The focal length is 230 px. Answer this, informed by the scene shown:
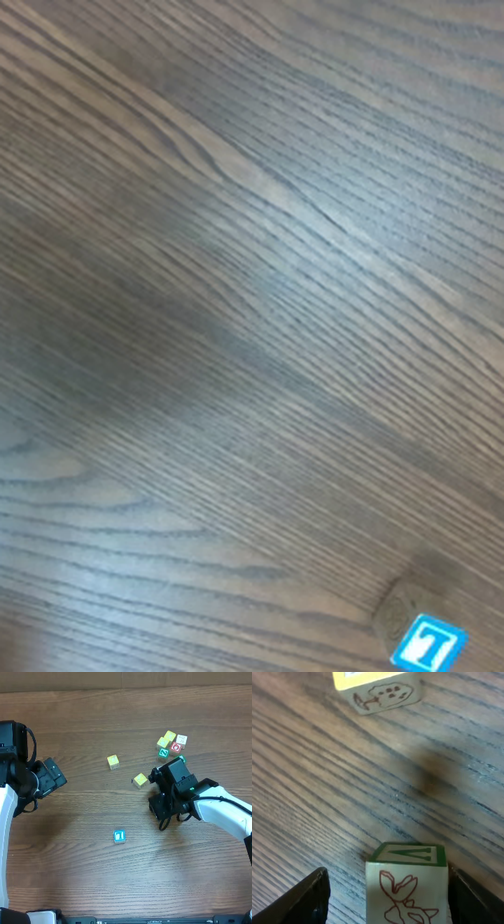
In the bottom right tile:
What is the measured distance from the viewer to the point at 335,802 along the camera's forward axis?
0.119m

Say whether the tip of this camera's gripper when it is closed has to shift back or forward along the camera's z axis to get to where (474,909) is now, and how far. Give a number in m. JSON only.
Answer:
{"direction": "back", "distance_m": 0.027}

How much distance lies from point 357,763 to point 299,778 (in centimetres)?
3.4

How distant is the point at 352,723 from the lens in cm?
11.6

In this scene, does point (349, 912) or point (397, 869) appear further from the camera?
point (349, 912)

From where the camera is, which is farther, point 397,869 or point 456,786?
point 456,786

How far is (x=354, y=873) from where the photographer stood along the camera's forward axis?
0.388 feet

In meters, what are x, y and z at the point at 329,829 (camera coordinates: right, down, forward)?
(-0.025, 0.017, 0.121)

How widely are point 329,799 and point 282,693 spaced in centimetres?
6.4

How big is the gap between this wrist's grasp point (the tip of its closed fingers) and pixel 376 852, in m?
0.012

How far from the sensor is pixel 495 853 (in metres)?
0.101

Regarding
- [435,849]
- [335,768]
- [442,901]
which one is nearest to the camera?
[442,901]

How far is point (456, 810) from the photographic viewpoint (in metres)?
0.105

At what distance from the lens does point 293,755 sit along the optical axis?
0.124 meters

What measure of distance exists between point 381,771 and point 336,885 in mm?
65

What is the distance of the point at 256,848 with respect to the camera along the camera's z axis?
132 mm

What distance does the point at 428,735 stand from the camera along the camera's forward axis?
0.351 feet

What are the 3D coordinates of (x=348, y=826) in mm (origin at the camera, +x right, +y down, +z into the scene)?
(-15, 15, 118)

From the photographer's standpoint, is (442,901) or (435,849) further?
(435,849)

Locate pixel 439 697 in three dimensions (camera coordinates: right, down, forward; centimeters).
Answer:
(2.9, -4.7, 10.5)

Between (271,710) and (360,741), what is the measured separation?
0.055 metres

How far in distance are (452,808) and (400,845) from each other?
0.098ft

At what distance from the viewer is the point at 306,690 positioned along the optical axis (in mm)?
121

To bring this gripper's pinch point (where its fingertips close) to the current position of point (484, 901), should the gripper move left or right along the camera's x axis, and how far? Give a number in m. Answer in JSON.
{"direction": "right", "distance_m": 0.026}

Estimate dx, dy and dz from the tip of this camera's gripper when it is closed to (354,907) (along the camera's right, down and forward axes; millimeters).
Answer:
(-16, 23, 24)

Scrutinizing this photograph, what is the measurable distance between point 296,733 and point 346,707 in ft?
0.100

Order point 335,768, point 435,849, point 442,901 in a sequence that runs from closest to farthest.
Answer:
point 442,901, point 435,849, point 335,768
